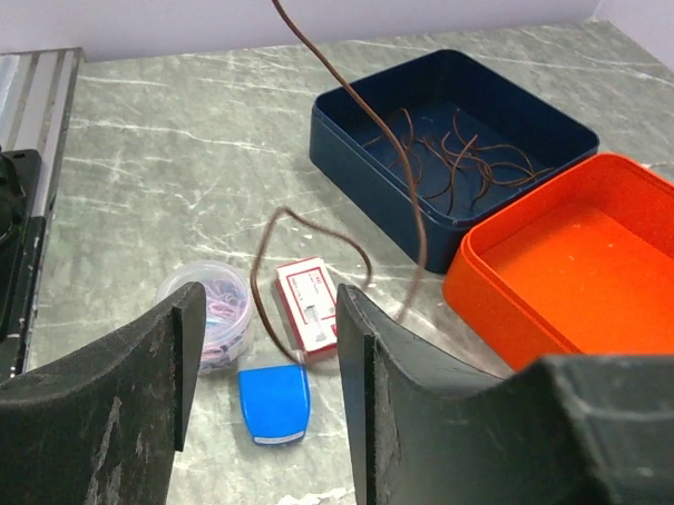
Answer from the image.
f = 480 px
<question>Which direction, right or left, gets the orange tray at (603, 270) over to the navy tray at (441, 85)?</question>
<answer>left</answer>
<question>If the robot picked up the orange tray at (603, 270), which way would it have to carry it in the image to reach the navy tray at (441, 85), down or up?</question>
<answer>up</answer>
